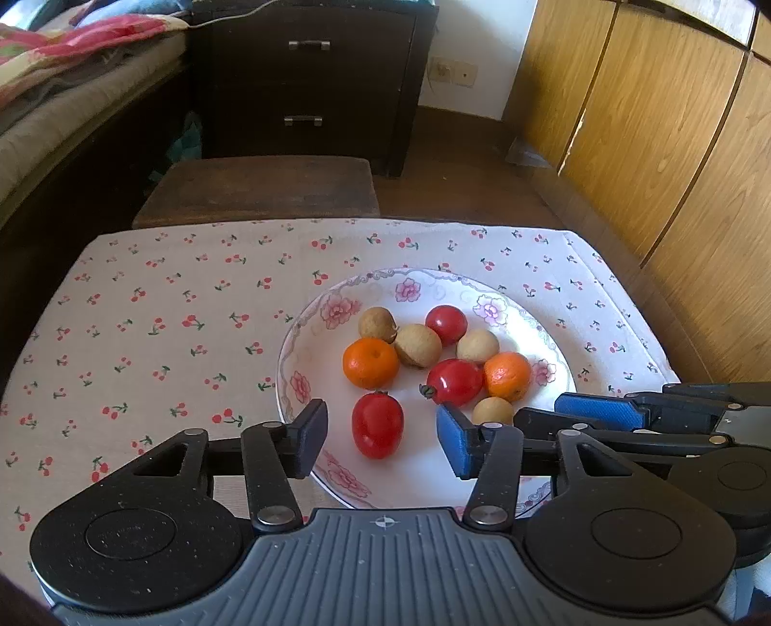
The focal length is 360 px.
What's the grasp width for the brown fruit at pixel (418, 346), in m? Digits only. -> 0.030
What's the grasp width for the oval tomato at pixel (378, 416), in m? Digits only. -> 0.027
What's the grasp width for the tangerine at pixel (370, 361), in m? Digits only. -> 0.033
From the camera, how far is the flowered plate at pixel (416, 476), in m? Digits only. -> 0.186
